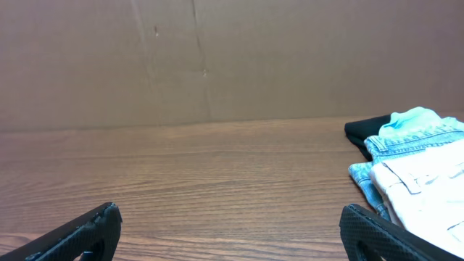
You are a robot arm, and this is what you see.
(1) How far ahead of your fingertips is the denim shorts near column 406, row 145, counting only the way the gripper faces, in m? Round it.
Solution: 0.25
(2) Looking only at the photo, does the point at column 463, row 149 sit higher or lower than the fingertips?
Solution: higher
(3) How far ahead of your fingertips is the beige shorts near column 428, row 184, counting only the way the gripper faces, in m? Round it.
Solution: 0.17
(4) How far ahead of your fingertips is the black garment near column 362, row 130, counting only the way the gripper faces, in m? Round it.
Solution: 0.35
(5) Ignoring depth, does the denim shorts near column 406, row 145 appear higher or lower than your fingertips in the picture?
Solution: higher
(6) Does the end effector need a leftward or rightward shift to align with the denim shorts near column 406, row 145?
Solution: right
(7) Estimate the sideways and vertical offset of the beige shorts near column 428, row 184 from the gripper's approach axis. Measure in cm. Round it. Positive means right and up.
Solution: (25, -12)
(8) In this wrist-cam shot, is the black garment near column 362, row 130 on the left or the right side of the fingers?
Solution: right
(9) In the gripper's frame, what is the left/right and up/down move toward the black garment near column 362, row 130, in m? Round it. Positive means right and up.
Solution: (0.26, -0.12)
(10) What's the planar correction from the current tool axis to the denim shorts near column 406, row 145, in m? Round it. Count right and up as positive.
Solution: (0.27, -0.10)
